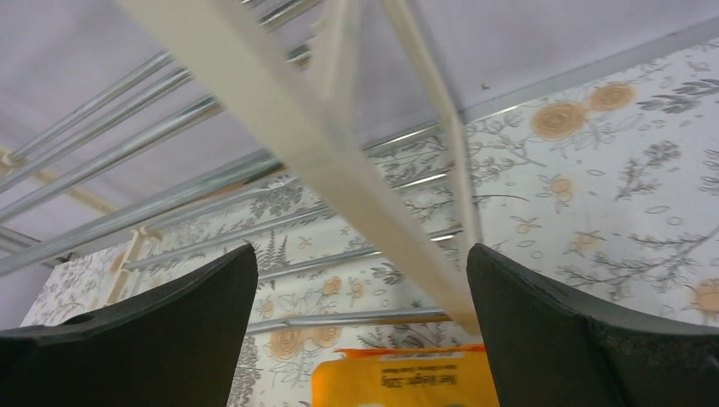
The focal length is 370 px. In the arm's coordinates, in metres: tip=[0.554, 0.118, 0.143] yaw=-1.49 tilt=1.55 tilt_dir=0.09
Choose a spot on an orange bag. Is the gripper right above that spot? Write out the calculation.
Orange bag: at (440, 376)
Going straight down, the gripper lands at: (463, 346)
Offset right in the picture ≈ 0.005 m (as if seen from straight overhead; perspective puts the point's pixel left of the landing spot)
Offset up in the picture ≈ -0.035 m
Picture right, in the arm's axes = (cos(yaw), sin(yaw)) = (cos(-1.49), sin(-1.49)) = (0.081, -0.997)
Picture up, in the arm's axes = (-sin(yaw), cos(yaw)) = (0.997, 0.081)
Move = offset right · picture right + offset up · picture up = 0.005 · (0.081, -0.997) + (-0.035) · (0.997, 0.081) = (-0.034, -0.008) m
Target = tip + move = (0.554, 0.118) + (-0.034, -0.008) = (0.520, 0.110) m
Length of the move = √((-0.034)² + (-0.008)²) = 0.035 m
Lined up (within 0.02 m)? 0.035 ≥ 0.02, so no
